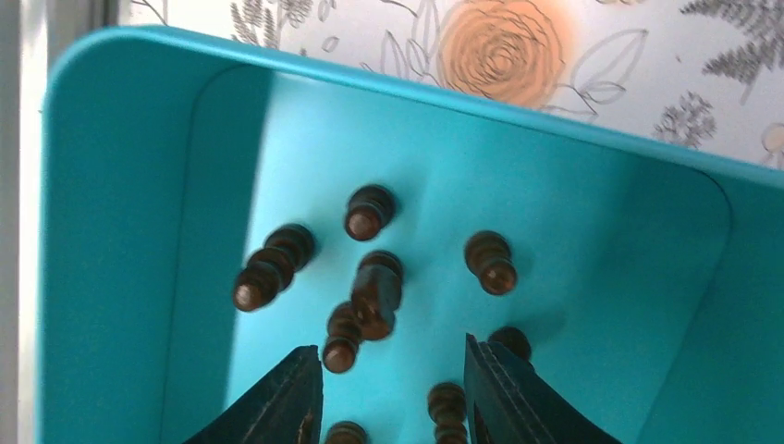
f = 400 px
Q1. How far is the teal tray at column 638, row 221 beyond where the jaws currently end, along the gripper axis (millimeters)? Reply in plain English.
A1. The teal tray at column 638, row 221 lies ahead of the gripper tips, along the gripper axis, by 50mm.

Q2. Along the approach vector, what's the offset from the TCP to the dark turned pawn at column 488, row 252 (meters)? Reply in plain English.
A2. In the gripper's forward direction, the gap from the tips to the dark turned pawn at column 488, row 252 measures 0.037m.

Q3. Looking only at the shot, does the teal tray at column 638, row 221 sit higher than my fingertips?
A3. Yes.

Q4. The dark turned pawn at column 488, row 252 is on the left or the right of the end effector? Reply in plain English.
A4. Aligning the TCP with the dark turned pawn at column 488, row 252 requires a shift to the right.

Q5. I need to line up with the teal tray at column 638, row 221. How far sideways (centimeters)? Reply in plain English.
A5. Relative to the jaws, the side-to-side position of the teal tray at column 638, row 221 is 7.9cm to the right.

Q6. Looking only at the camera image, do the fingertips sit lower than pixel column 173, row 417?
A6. No.

